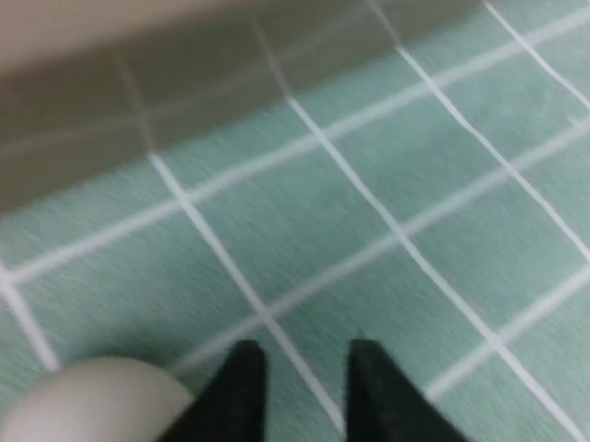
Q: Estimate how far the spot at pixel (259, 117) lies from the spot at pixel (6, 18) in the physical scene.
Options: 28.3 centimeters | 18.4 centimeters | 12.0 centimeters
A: 12.0 centimeters
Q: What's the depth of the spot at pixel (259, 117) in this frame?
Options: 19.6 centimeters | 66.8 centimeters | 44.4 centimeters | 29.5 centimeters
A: 19.6 centimeters
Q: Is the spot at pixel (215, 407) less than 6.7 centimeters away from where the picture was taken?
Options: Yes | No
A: No
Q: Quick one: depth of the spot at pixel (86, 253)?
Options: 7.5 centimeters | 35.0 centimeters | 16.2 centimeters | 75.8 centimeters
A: 16.2 centimeters
